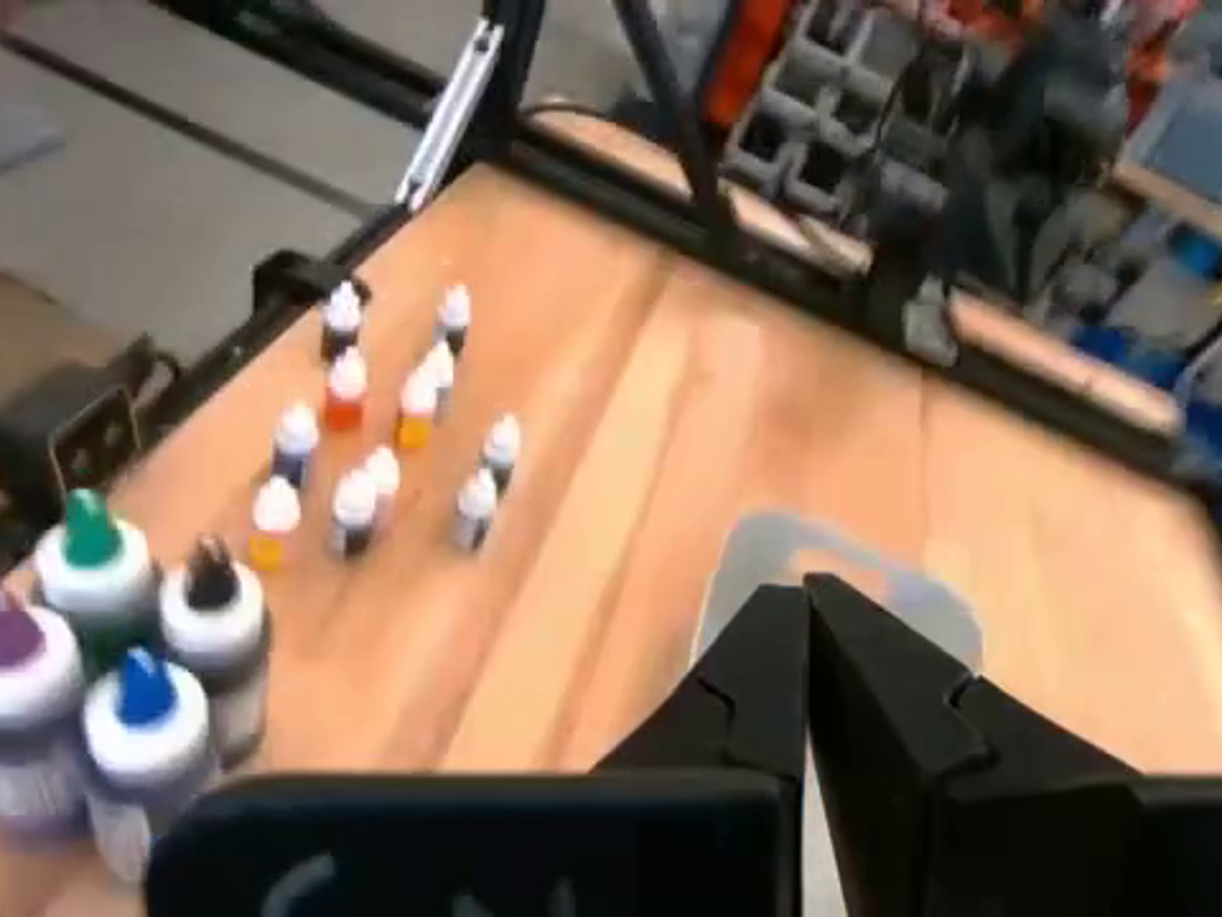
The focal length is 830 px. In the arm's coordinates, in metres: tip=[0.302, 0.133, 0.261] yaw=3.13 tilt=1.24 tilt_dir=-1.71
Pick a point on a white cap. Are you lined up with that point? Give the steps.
White cap: pixel (278, 497)
Going straight down, the gripper lands: below the image
Gap right in the image ≈ -0.135 m
Gap up in the image ≈ 0.185 m
Image right, in the arm's axes = (cos(yaw), sin(yaw)) = (cos(3.13), sin(3.13)) = (-1.000, 0.012)
Image up, in the arm's axes = (-sin(yaw), cos(yaw)) = (-0.012, -1.000)
Move = gap right · image right + gap up · image up = -0.135 · (-1.000, 0.012) + 0.185 · (-0.012, -1.000) = (0.133, -0.187) m
New position = tip + move = (0.302, 0.133) + (0.133, -0.187) = (0.435, -0.054) m
Length of the move = √(0.133² + (-0.187)²) = 0.229 m
Lined up (within 0.02 m)? 0.229 ≥ 0.02, so no
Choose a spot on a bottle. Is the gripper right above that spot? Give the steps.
Bottle: pixel (212, 597)
Going straight down, the gripper lands: below the image
Gap right in the image ≈ -0.118 m
Gap up in the image ≈ 0.090 m
Image right, in the arm's axes = (cos(yaw), sin(yaw)) = (cos(3.13), sin(3.13)) = (-1.000, 0.012)
Image up, in the arm's axes = (-sin(yaw), cos(yaw)) = (-0.012, -1.000)
Move = gap right · image right + gap up · image up = -0.118 · (-1.000, 0.012) + 0.090 · (-0.012, -1.000) = (0.117, -0.091) m
New position = tip + move = (0.302, 0.133) + (0.117, -0.091) = (0.419, 0.042) m
Length of the move = √(0.117² + (-0.091)²) = 0.148 m
Lined up (within 0.02 m)? 0.148 ≥ 0.02, so no
